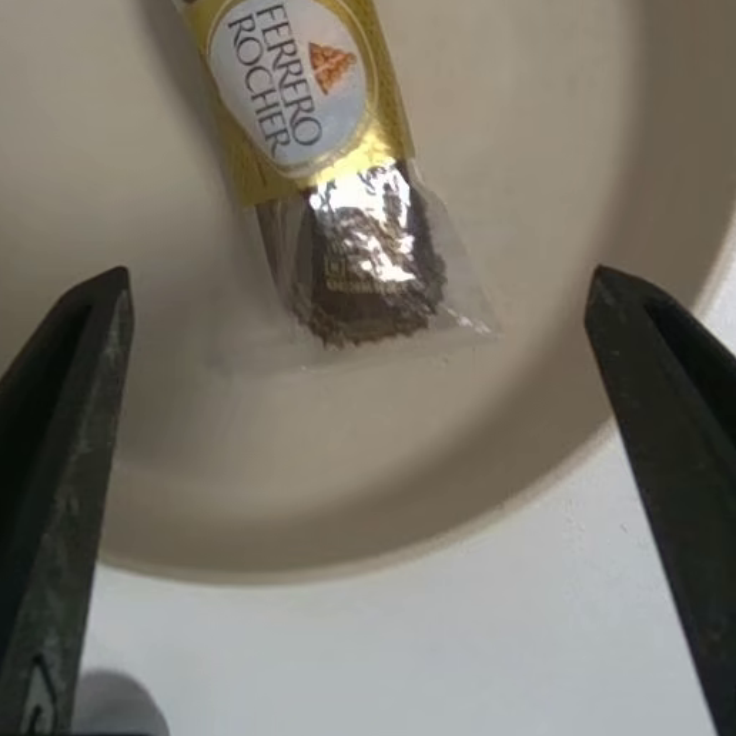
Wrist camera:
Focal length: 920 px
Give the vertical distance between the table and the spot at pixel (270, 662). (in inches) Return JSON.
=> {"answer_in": 0.0}
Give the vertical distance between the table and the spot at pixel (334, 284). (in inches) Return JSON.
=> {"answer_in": 1.1}
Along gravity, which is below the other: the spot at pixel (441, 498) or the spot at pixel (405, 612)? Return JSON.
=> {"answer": "spot at pixel (405, 612)"}
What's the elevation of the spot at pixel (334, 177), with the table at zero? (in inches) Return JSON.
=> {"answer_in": 1.3}
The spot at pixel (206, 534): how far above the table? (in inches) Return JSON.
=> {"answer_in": 0.7}
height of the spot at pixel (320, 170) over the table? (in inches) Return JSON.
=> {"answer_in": 1.3}
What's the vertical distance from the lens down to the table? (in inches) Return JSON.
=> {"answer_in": 9.1}
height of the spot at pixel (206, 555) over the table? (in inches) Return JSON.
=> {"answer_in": 1.0}
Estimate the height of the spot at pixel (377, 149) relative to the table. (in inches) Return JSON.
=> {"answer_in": 1.2}
